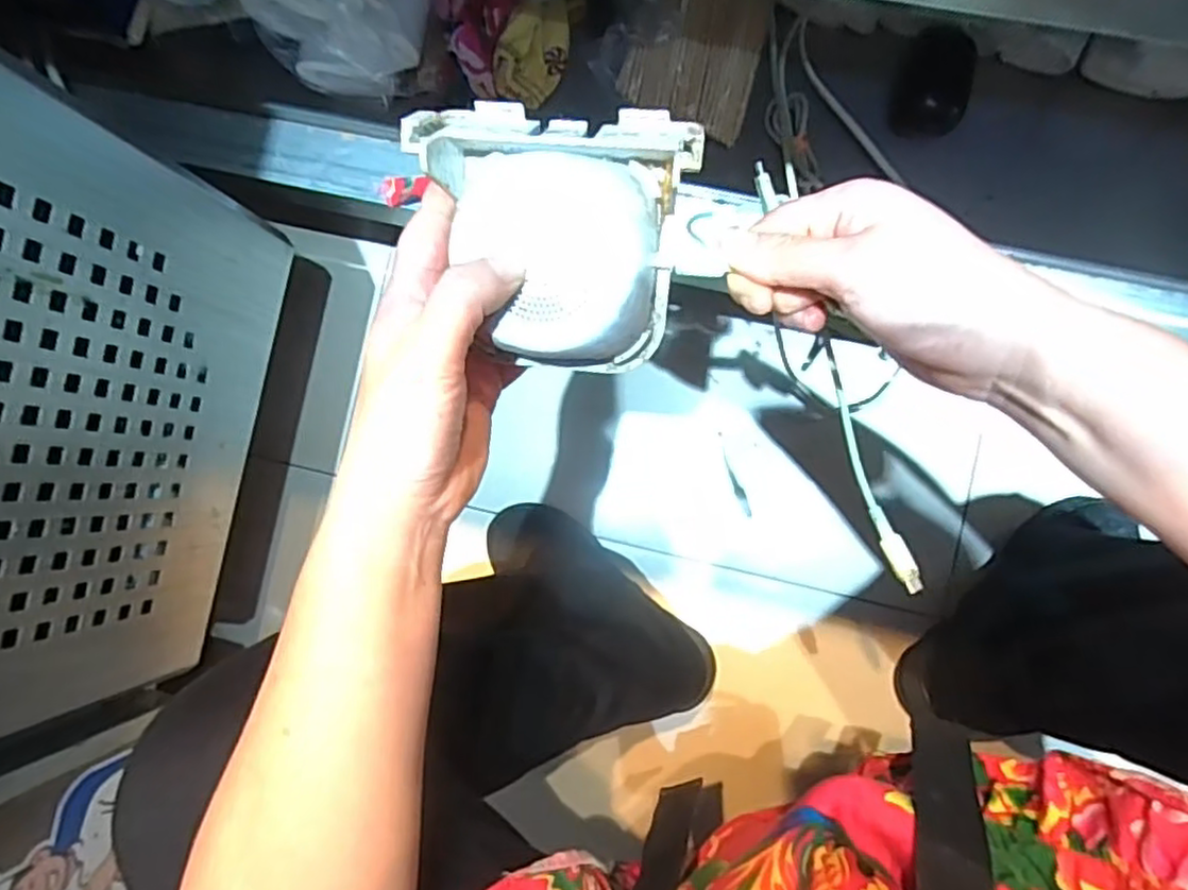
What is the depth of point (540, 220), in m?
0.263
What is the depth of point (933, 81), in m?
0.458
